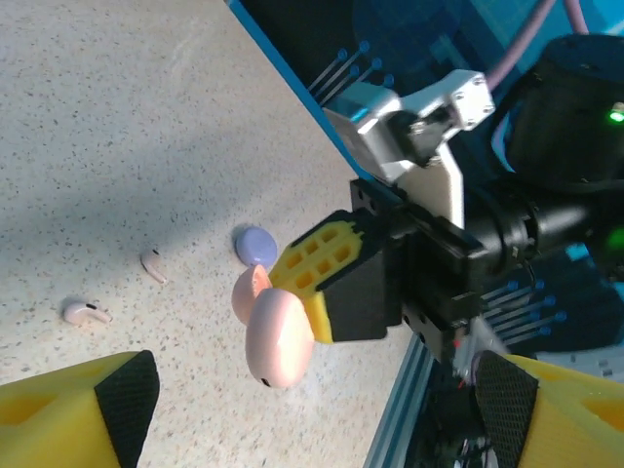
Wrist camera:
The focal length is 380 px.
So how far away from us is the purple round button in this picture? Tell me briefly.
Estimated at 413 mm.
